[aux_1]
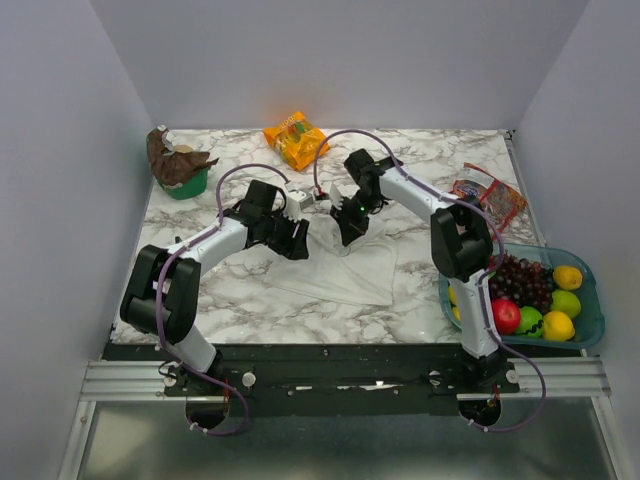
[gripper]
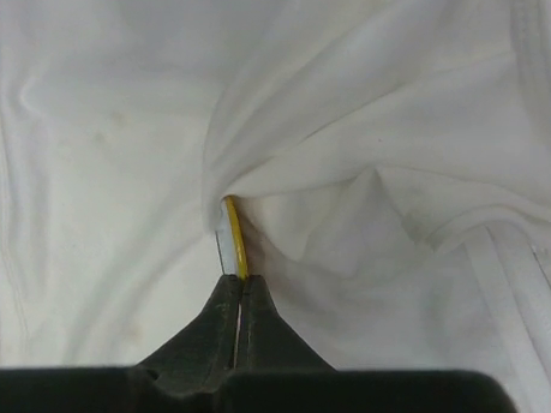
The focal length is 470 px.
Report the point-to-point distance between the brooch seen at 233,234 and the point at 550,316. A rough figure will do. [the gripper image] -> 4 in
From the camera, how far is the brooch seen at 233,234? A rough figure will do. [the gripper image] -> 7 in
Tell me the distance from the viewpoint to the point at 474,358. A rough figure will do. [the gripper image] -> 6 in
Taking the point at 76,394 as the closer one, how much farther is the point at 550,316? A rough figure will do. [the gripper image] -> 5 in
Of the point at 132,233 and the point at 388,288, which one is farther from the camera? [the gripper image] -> the point at 132,233
